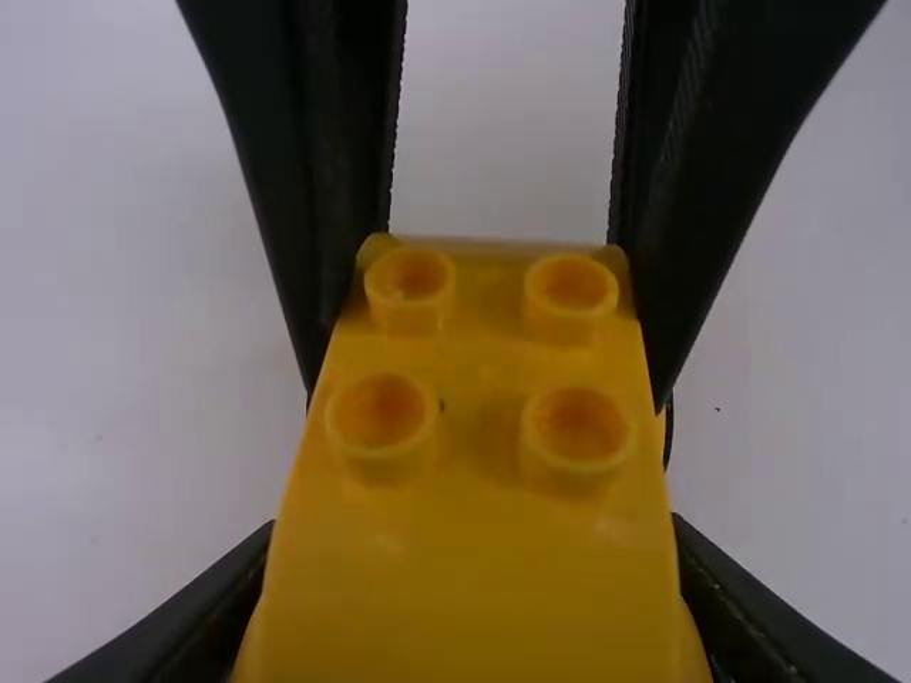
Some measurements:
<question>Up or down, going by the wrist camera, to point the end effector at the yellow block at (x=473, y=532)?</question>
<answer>up</answer>
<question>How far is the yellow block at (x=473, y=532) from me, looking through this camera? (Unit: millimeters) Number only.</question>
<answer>50</answer>
